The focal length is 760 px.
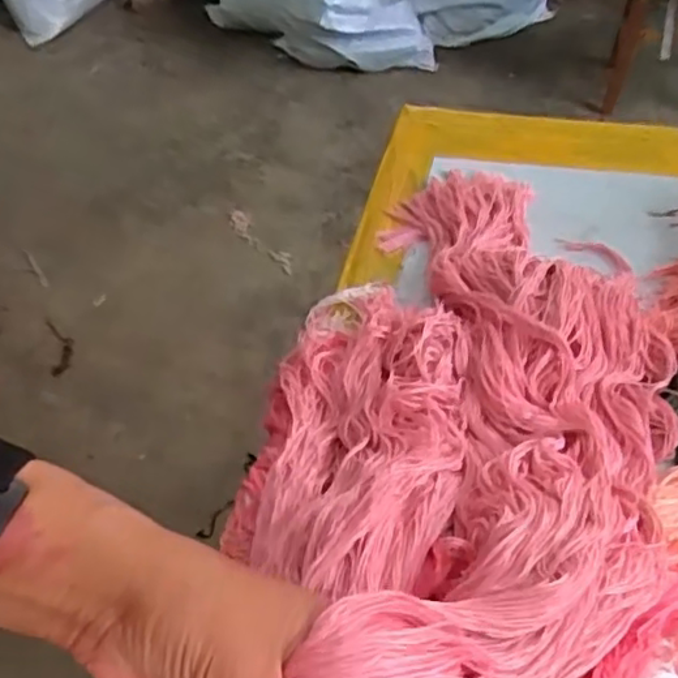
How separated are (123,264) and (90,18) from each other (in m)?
1.09

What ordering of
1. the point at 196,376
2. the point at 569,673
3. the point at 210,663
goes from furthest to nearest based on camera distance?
the point at 196,376
the point at 569,673
the point at 210,663

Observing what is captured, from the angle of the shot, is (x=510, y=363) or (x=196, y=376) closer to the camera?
(x=510, y=363)

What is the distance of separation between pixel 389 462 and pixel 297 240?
1.30 metres

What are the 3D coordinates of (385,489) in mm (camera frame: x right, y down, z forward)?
(27, 86, 428)

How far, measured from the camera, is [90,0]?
2.36m

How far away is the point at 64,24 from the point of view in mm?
2371

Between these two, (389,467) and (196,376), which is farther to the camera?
(196,376)

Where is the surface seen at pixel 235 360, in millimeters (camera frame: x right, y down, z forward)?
(-196, 42, 1476)

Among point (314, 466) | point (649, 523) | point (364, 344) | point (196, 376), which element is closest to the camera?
point (649, 523)

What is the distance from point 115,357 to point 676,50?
57.51 inches

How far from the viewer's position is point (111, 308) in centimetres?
164.9

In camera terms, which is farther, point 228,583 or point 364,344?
point 364,344

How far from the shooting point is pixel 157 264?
1.67 metres

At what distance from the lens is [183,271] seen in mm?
1627

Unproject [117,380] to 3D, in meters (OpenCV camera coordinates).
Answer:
(-0.432, 0.082, 1.538)

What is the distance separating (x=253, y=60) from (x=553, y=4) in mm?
961

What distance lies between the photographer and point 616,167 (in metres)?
0.69

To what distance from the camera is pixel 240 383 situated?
4.786 ft

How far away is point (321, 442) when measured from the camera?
0.49m

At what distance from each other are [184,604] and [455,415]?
24.8 cm

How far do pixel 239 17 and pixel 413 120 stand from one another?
1.62 metres

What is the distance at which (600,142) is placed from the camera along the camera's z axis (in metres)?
0.72
